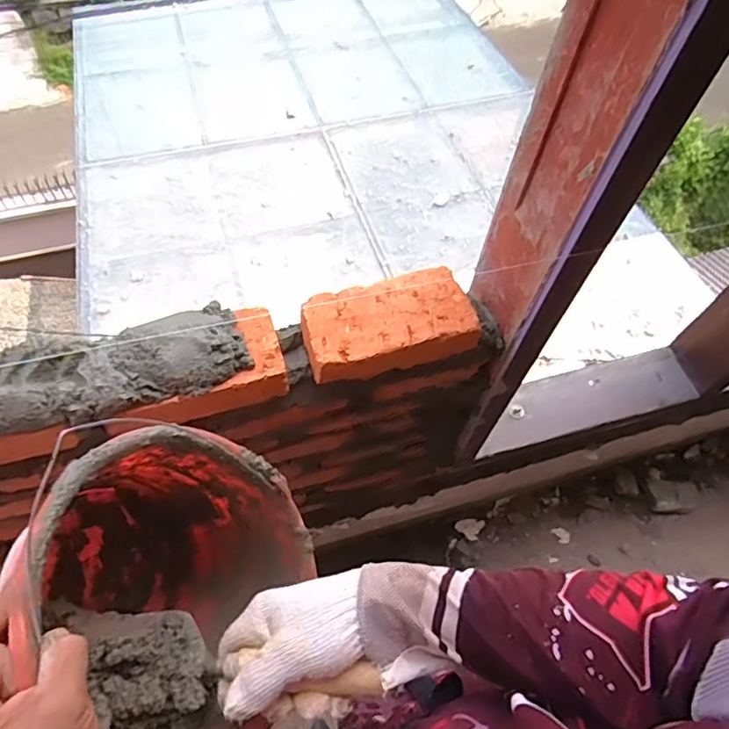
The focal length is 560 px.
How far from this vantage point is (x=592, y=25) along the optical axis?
16.57 inches

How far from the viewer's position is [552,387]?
3.855 ft

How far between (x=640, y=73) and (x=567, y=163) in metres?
0.110

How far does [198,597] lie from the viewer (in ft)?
1.773

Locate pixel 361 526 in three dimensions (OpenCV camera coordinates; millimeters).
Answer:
(-7, 352, 1215)

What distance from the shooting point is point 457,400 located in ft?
2.817

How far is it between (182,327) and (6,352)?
179 millimetres

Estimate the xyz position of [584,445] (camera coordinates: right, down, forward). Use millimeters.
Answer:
(504, 186, 1282)

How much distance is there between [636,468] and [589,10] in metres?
1.423

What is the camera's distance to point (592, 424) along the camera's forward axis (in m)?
1.208

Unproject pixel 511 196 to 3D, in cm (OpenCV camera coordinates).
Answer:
(15.7, -18.0, 59.8)

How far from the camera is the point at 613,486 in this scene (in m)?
1.554

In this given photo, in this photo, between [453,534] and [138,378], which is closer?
[138,378]

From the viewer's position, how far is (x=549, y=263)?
0.553 meters

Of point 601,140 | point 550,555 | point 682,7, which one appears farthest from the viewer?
point 550,555

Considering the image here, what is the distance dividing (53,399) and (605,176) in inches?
21.36

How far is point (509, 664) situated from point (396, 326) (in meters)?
0.373

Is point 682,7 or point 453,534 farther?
point 453,534

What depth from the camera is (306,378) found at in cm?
65.9

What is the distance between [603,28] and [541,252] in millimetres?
206

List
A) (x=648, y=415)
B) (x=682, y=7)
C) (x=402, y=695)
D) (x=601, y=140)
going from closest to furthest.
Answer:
(x=682, y=7) < (x=601, y=140) < (x=402, y=695) < (x=648, y=415)

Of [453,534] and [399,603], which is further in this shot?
[453,534]

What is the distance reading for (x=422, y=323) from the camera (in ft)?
2.135
